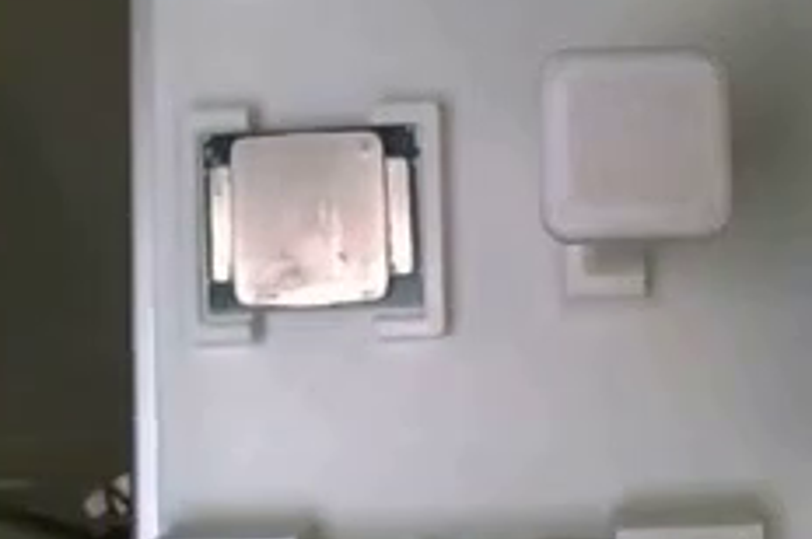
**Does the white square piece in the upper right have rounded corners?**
Yes, its corners are rounded.

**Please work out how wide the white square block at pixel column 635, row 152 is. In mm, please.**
About 28 millimetres

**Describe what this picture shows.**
A silver computer processor sits between two white brackets on a pale surface, with a rounded white square piece to its right and a dark area along the left edge.

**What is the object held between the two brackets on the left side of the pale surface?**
It is a computer processor with a silver metal lid.

